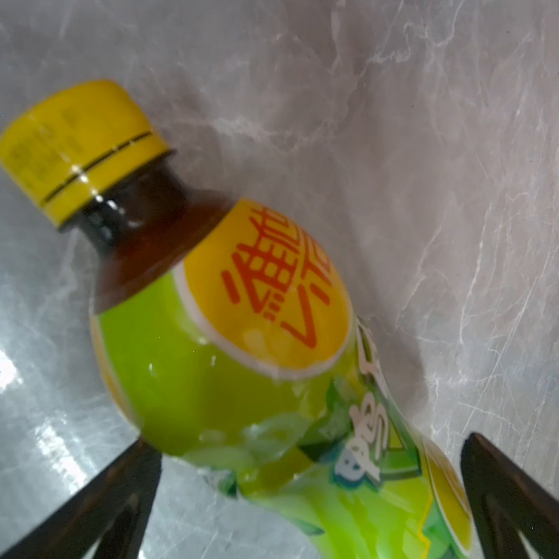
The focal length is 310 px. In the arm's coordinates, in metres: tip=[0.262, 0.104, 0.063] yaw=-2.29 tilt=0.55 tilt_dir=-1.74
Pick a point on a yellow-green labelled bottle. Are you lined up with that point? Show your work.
Yellow-green labelled bottle: at (235, 346)
Spot straight below the gripper: (309, 455)
Offset right in the picture ≈ -0.023 m
Offset up in the picture ≈ 0.042 m
Picture right, in the arm's axes = (cos(yaw), sin(yaw)) = (cos(-2.29), sin(-2.29)) = (-0.659, -0.752)
Picture up, in the arm's axes = (-sin(yaw), cos(yaw)) = (0.752, -0.659)
Move = offset right × picture right + offset up × picture up = -0.023 × (-0.659, -0.752) + 0.042 × (0.752, -0.659) = (0.047, -0.010) m
New position = tip + move = (0.262, 0.104) + (0.047, -0.010) = (0.309, 0.094) m
Length of the move = √(0.047² + (-0.010)²) = 0.048 m
Lined up (within 0.02 m)? 0.048 ≥ 0.02, so no
